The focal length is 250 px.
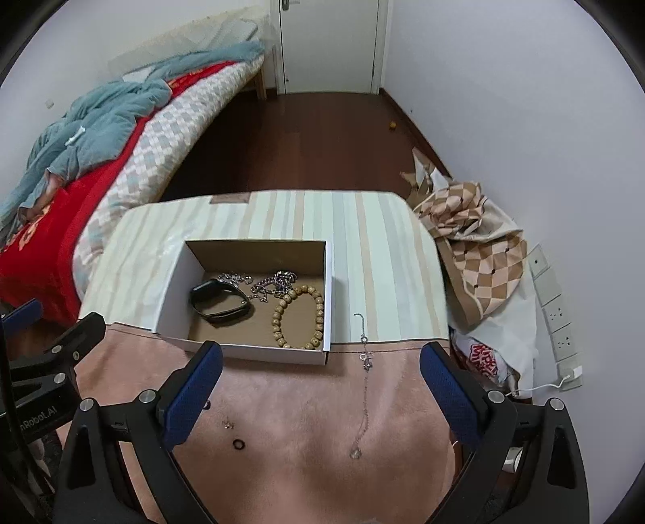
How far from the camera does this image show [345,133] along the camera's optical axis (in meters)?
1.37

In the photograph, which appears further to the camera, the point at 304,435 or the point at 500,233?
the point at 500,233

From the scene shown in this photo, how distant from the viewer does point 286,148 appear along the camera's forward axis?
1.26m

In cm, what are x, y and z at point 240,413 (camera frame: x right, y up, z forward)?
(-8.9, -15.4, 23.3)

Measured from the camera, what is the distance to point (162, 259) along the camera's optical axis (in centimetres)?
33.5

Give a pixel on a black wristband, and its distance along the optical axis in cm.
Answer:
[219, 304], 30.0 cm

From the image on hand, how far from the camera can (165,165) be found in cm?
51.6

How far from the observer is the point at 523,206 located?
1.919 feet

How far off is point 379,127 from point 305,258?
156.1 cm

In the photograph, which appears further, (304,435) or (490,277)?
(490,277)

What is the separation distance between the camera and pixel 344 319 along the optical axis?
29.3cm

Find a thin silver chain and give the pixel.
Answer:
[365,387]

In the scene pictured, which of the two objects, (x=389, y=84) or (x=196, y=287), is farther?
(x=389, y=84)

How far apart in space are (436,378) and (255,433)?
22.1 centimetres

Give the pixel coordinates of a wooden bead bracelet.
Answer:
(300, 323)

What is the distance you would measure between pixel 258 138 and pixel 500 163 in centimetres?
132.1

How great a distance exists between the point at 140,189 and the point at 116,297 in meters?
0.30

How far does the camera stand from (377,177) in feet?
3.71

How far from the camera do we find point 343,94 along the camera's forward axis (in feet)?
5.87

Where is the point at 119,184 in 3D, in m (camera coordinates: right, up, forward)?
(-0.482, 0.213, 0.420)

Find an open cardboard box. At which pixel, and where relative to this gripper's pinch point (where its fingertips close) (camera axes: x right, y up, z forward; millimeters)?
(177,266), offset (-167, 45, 123)
